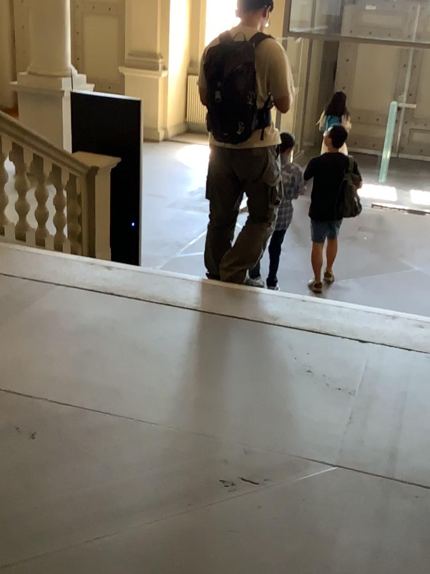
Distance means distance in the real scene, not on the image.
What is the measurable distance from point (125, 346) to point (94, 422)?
61 cm

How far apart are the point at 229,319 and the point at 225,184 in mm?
926

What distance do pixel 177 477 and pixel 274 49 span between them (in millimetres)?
2423

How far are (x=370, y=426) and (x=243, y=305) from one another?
1153 mm

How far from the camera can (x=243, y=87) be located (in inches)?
149

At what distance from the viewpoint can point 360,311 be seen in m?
3.69

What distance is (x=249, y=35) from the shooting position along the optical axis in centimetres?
377

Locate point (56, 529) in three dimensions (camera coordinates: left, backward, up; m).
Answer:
(0.45, -2.16, -0.70)

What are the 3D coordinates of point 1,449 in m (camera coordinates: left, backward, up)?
(0.71, -2.51, -0.54)

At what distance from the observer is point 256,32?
3.79m

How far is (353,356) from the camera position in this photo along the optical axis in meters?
3.28

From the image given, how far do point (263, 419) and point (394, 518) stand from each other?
0.67 meters

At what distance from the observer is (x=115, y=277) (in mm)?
3923

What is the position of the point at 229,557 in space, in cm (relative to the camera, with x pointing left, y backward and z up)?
(-4, -209, -76)

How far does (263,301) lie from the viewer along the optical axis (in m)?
3.78

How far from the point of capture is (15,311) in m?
3.52

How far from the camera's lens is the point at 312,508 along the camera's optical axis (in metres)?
2.30
